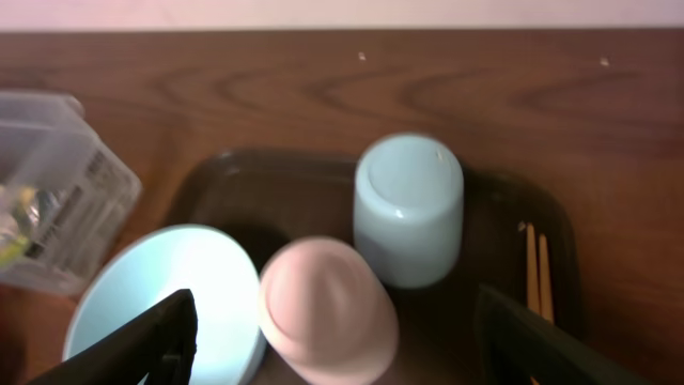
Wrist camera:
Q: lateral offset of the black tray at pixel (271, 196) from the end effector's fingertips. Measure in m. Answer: Left 0.057m
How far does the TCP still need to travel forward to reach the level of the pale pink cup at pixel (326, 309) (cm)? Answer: 4.6cm
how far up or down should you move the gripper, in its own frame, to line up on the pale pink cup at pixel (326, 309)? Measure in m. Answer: Down 0.041m
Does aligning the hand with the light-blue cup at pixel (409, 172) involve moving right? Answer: Yes
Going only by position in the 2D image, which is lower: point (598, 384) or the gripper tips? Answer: Point (598, 384)
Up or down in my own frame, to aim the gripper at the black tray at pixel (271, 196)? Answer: Down
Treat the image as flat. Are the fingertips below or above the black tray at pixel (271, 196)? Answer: Below
